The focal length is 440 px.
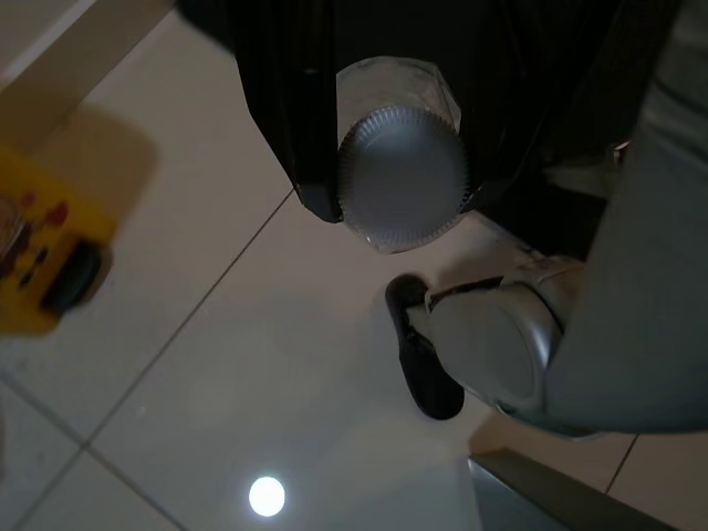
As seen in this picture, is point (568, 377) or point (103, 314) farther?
point (103, 314)

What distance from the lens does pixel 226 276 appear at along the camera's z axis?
0.581 metres

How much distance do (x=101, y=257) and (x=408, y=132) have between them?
1.943 ft

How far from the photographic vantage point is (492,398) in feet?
0.912

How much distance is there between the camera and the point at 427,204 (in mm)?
92

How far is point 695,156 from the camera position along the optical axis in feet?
0.376

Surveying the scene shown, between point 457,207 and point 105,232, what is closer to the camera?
point 457,207

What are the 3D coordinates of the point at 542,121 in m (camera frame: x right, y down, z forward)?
(0.033, -0.027, 0.076)

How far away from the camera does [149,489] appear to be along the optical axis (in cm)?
52.6

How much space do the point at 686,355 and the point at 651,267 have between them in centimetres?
3.3

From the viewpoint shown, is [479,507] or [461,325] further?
[479,507]

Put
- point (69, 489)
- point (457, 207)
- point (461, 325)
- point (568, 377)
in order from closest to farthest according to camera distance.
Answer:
1. point (457, 207)
2. point (568, 377)
3. point (461, 325)
4. point (69, 489)

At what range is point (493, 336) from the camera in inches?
9.91

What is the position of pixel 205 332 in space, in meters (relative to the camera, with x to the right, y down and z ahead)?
(-0.193, 0.077, 0.565)

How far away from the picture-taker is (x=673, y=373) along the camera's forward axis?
0.156 metres

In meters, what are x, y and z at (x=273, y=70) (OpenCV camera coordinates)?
(-0.012, -0.031, 0.067)

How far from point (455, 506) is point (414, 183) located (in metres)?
0.544

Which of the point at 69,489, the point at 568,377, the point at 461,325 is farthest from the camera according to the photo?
the point at 69,489

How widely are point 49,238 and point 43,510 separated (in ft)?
1.073

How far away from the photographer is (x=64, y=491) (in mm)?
520

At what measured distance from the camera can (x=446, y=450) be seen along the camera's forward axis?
0.544 m

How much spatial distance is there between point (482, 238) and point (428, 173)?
1.737 ft

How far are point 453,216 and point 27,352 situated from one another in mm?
633
